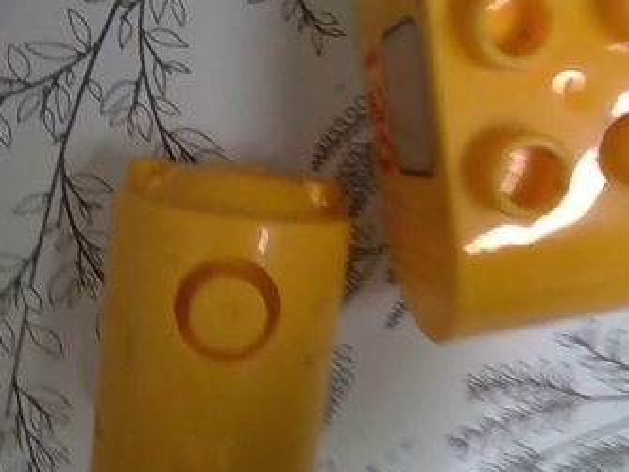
distance from the surface at (492, 112) to the rounded four-stud brick at pixel (539, 182) is roughly 0.9 cm
The depth of the rounded four-stud brick at pixel (539, 182) is 8.3 cm.
The scene depth at the surface at (518, 438) is 13.2 cm.
Along the camera's viewing axis, the surface at (492, 112) is 8.2 cm out.
